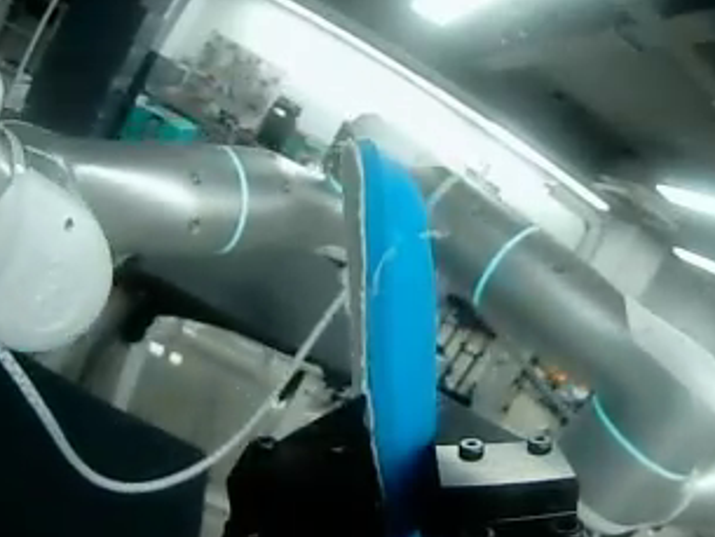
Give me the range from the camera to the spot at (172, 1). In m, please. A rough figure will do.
1.6
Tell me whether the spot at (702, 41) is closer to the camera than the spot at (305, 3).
yes
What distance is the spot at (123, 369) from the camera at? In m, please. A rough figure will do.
1.4
